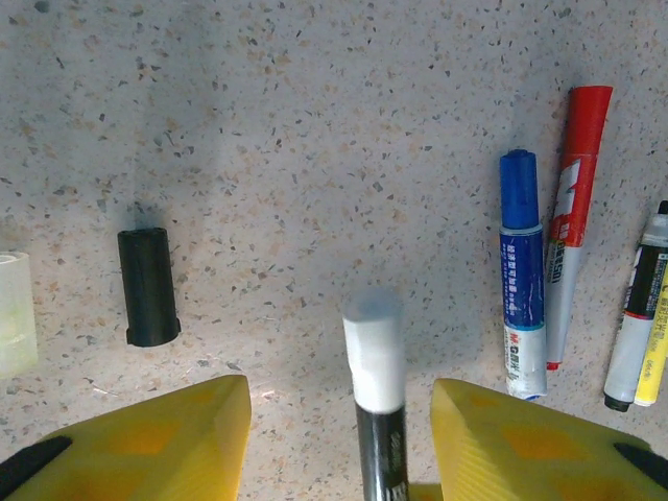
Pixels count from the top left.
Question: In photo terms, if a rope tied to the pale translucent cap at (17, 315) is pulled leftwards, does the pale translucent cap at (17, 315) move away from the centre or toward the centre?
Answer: away from the centre

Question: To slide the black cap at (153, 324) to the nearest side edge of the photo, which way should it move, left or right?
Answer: left

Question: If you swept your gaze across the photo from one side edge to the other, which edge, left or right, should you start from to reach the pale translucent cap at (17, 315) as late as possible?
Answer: right

